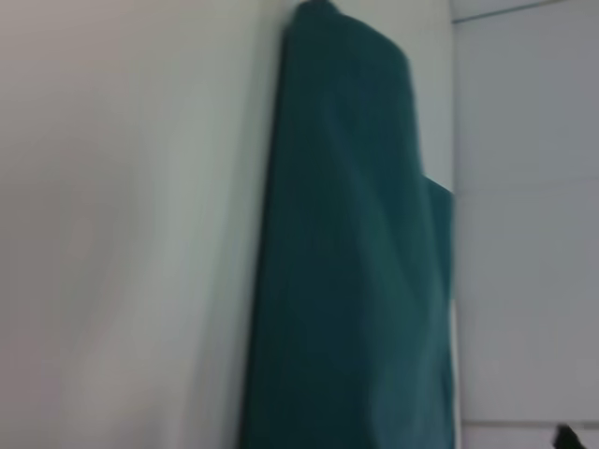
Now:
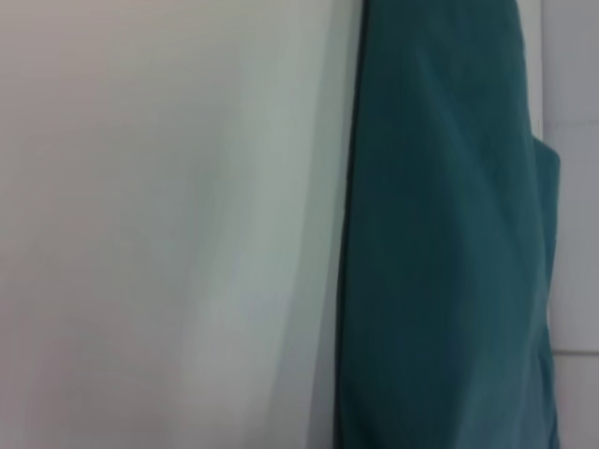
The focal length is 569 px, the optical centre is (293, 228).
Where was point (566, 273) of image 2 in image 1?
[474, 335]
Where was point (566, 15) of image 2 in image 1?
[468, 83]
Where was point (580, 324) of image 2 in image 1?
[489, 387]
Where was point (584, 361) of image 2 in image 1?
[494, 426]
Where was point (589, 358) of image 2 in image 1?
[499, 423]
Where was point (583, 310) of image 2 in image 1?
[492, 372]
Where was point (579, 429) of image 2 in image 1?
out of view
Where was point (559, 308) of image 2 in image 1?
[468, 371]
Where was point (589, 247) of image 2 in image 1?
[495, 308]
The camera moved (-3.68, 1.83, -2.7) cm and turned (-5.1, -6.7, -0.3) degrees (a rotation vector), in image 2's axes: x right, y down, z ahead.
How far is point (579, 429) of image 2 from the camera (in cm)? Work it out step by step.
In image 1: out of view, so can't triangulate
Depth ≈ 74.9 cm
